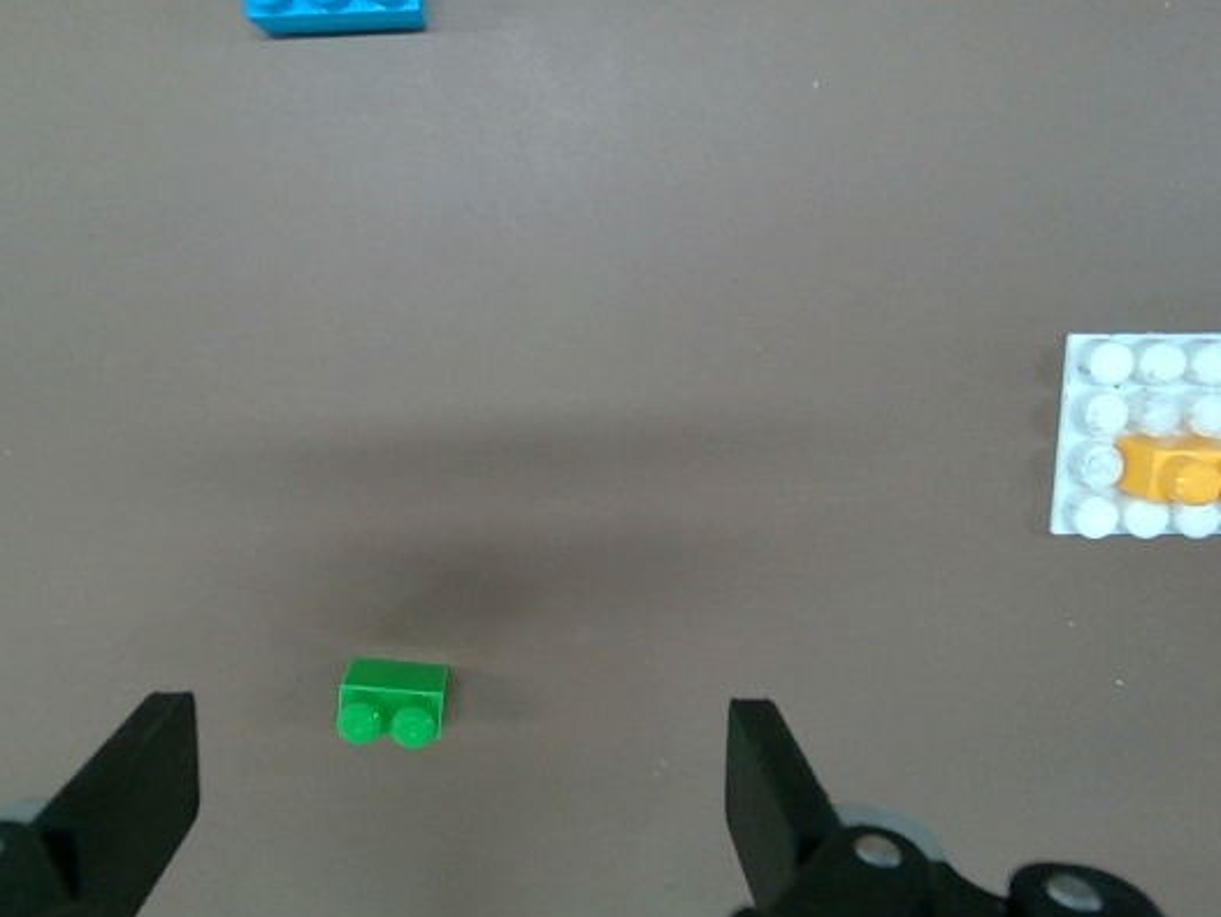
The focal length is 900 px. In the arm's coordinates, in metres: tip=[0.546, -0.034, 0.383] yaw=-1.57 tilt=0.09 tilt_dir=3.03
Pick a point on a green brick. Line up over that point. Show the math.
Green brick: at (395, 702)
Spot straight below the gripper: (511, 369)
Offset right in the image ≈ -0.072 m
Offset up in the image ≈ -0.192 m
Image right, in the arm's axes = (cos(yaw), sin(yaw)) = (cos(-1.57), sin(-1.57)) = (0.001, -1.000)
Image up, in the arm's axes = (-sin(yaw), cos(yaw)) = (1.000, 0.001)
Move = offset right * image right + offset up * image up = -0.072 * (0.001, -1.000) + (-0.192) * (1.000, 0.001) = (-0.192, 0.072) m
Target = tip + move = (0.546, -0.034) + (-0.192, 0.072) = (0.354, 0.038) m
Distance to move = sqrt((-0.192)^2 + 0.072^2) = 0.205 m
Lined up before the move (within 0.02 m)? 0.205 >= 0.02, so no
